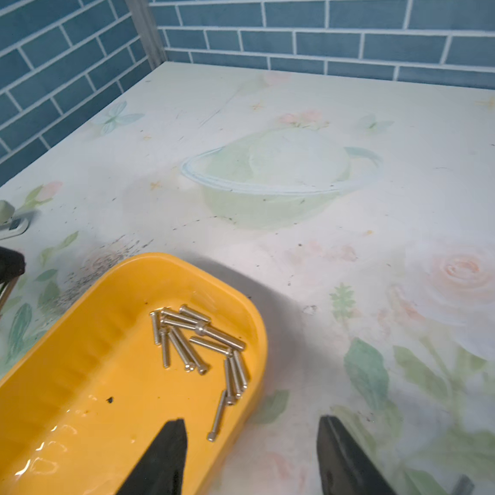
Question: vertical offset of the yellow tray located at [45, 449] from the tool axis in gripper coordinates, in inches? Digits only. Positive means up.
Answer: -6.0

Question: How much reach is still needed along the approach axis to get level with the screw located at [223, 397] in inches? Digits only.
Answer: 4.2

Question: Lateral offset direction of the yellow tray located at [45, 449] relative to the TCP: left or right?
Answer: left

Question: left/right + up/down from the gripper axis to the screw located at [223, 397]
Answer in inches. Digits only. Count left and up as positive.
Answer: (+0.7, -4.4)

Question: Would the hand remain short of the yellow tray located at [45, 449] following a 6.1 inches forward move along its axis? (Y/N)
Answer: N

